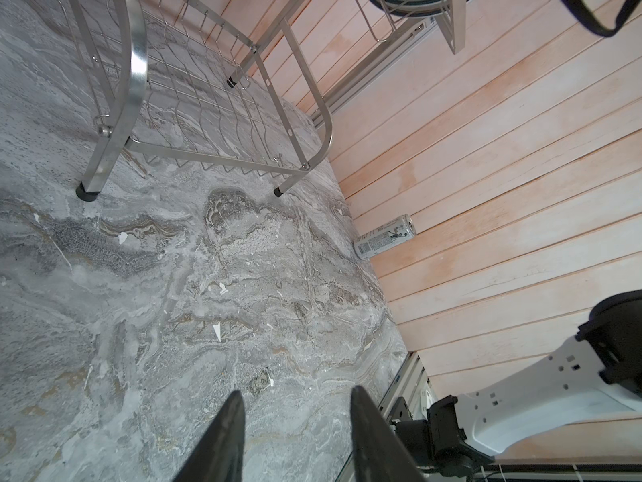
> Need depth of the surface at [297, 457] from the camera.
approx. 12.3in
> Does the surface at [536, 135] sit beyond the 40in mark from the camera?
no
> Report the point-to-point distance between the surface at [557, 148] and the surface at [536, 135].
approx. 1.9in
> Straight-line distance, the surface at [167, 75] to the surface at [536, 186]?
approx. 30.8in
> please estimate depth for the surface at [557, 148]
approx. 25.6in
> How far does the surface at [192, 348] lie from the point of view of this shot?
approx. 10.3in
